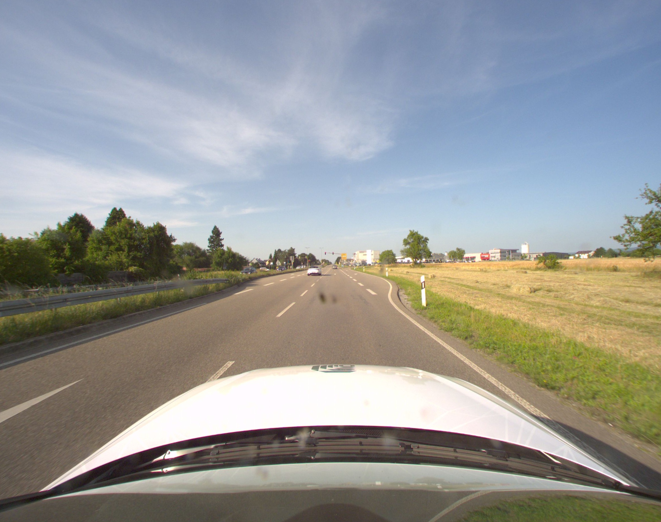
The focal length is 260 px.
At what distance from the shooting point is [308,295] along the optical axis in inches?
517

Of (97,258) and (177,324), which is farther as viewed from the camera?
(97,258)

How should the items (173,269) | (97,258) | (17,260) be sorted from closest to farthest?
(17,260) < (97,258) < (173,269)

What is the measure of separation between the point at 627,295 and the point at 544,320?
22.2ft

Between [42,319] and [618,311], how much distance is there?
15.8 metres

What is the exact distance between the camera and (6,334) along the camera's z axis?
483 centimetres

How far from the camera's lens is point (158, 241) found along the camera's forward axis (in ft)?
131

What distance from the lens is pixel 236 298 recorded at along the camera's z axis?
1232cm

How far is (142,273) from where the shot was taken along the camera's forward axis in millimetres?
35835

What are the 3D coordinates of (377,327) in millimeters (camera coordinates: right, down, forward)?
(1119, 1563, 6283)

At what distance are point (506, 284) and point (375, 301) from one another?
11835 mm

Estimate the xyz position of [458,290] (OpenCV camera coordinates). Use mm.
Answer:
(7915, 1776, 16301)

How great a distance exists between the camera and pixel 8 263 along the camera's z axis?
21.0 meters

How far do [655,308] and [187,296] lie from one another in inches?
654

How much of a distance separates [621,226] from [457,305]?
58.6 feet

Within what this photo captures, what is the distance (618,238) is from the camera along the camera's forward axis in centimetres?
1785

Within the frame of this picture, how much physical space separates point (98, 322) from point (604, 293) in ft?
60.2

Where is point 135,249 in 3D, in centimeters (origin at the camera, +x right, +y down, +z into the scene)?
(-2810, -173, 3814)

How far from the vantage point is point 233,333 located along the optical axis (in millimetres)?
5912

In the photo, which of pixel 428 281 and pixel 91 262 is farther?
pixel 91 262

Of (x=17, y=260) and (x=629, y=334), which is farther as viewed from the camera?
(x=17, y=260)

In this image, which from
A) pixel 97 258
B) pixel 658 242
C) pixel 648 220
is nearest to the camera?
pixel 658 242

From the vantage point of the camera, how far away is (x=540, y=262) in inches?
1260
